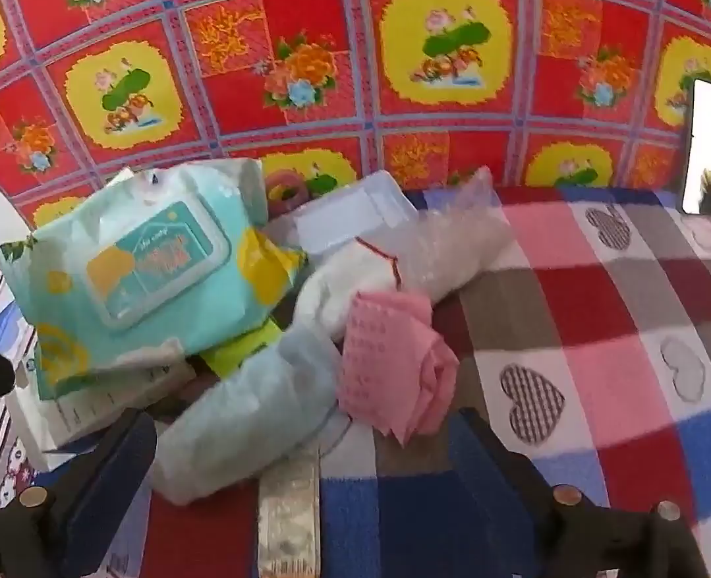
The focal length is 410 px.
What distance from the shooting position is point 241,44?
27.9 cm

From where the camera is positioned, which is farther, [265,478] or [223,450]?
[265,478]

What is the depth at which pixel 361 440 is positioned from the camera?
23.9 cm

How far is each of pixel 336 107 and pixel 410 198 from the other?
0.11m

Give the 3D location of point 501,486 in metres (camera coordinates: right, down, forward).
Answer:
(0.034, 0.043, 0.079)

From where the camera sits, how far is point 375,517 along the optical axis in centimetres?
20.6

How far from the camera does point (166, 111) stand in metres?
0.32

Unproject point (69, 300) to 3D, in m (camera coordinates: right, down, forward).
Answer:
(-0.179, 0.006, 0.210)

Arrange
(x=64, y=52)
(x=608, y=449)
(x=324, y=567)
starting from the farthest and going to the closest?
(x=64, y=52)
(x=608, y=449)
(x=324, y=567)

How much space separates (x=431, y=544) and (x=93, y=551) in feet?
0.61

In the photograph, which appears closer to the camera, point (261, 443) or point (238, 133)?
point (261, 443)

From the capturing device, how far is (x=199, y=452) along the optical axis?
0.641ft

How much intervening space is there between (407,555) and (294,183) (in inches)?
12.98

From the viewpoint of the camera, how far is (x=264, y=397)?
21.1cm

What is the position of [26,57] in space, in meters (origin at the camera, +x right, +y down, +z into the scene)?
(-0.291, -0.221, 0.235)

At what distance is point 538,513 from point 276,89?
1.131 ft

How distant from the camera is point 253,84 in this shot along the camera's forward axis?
0.31 metres

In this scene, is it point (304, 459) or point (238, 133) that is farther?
point (238, 133)

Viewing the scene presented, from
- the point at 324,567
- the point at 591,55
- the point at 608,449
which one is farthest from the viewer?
the point at 591,55

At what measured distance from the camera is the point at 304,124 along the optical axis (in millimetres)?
344

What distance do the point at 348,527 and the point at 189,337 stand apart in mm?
145

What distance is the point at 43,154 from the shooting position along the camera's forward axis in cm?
32.0

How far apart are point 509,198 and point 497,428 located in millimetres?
235
